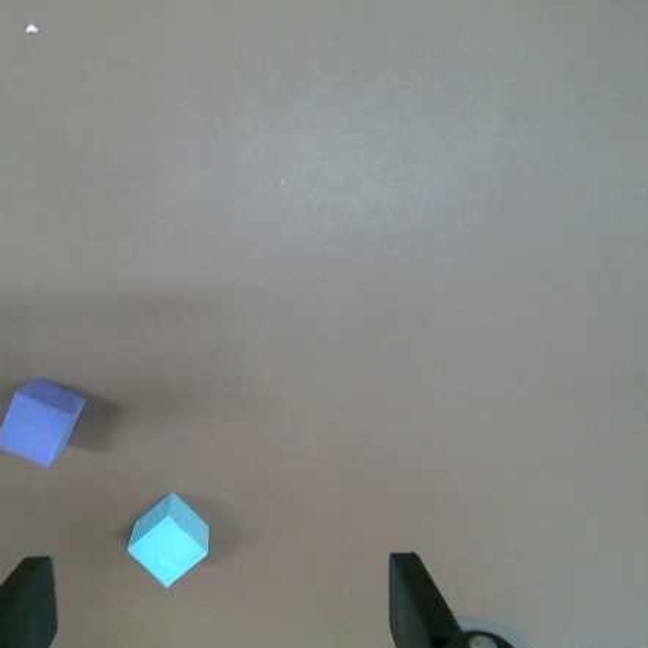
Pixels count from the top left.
The real width of the light blue block at [170, 538] is roughly 3 inches.
The light blue block at [170, 538] sits 23 inches from the camera.
